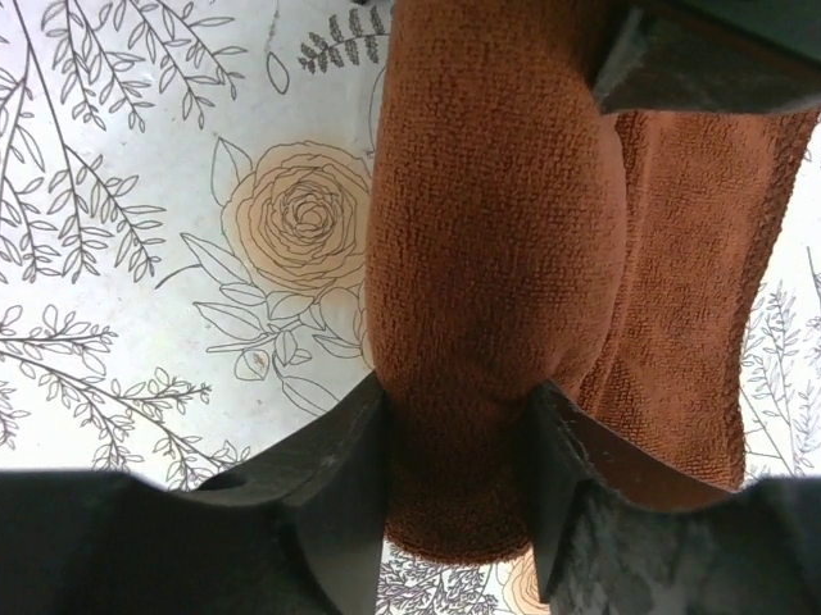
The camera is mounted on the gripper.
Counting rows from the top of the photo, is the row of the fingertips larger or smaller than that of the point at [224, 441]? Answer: Smaller
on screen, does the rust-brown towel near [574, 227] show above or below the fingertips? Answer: Above
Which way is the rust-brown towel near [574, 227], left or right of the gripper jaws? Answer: Right
